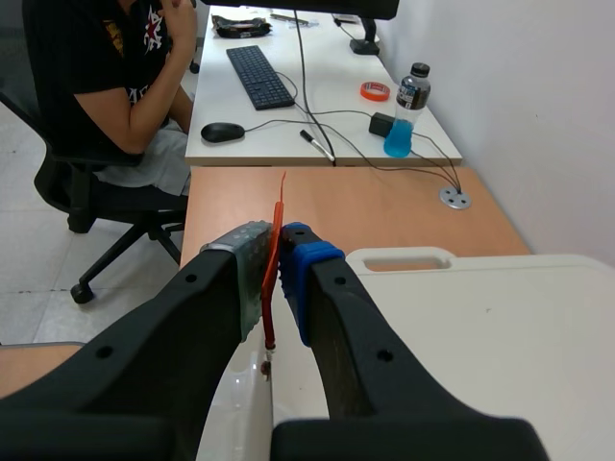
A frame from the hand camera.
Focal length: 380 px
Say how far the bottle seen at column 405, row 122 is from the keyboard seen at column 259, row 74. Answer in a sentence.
They're about 50.9 cm apart.
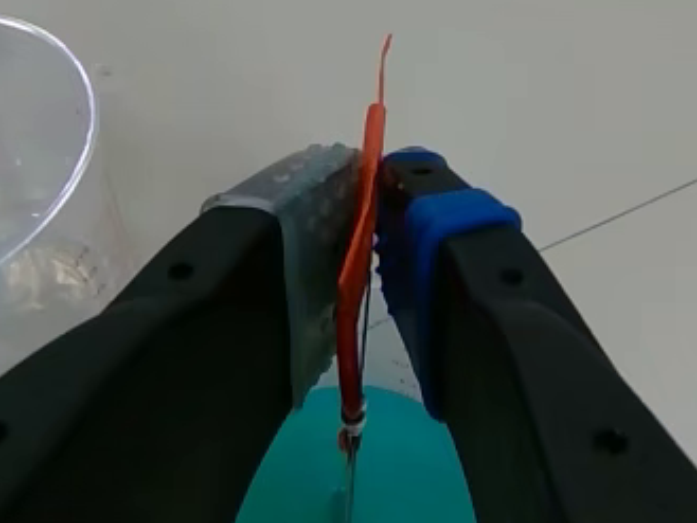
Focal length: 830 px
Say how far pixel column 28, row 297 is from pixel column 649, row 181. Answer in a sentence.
They're about 21.7 cm apart.
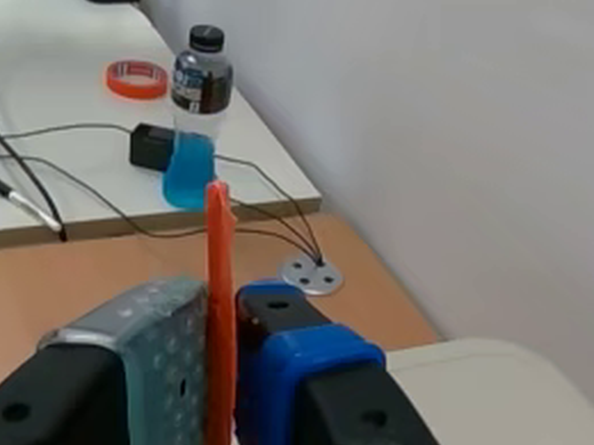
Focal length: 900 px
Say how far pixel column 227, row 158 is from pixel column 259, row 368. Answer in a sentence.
They're about 112.7 cm apart.
